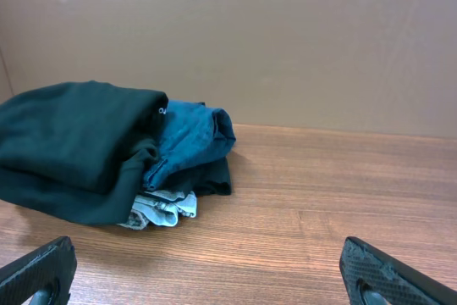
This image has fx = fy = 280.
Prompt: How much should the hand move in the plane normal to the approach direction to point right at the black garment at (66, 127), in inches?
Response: 6.6 in to the left / 1.6 in down

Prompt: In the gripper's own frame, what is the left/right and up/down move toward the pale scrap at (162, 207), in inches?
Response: 2.2 in to the left / 5.2 in down

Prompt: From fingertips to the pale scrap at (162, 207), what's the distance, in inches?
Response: about 9.5 in

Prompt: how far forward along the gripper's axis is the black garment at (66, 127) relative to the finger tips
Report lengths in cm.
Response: about 22.8 cm

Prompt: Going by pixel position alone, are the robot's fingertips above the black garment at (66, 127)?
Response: no

